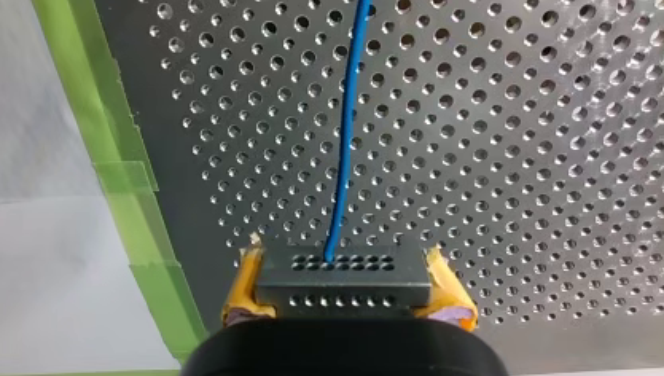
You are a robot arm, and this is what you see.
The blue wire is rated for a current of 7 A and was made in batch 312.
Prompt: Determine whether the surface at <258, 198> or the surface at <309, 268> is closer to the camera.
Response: surface at <309, 268>

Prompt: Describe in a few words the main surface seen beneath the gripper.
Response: A perforated metal sheet

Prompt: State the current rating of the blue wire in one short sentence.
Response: The blue wire is rated for 7 A.

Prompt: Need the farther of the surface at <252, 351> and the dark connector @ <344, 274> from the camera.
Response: dark connector @ <344, 274>

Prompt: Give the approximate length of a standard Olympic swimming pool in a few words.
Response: About 50 metres

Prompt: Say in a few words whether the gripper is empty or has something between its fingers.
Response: Something between its fingers

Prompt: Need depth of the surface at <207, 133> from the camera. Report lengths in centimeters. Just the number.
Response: 33

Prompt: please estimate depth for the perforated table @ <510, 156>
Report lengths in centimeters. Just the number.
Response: 32

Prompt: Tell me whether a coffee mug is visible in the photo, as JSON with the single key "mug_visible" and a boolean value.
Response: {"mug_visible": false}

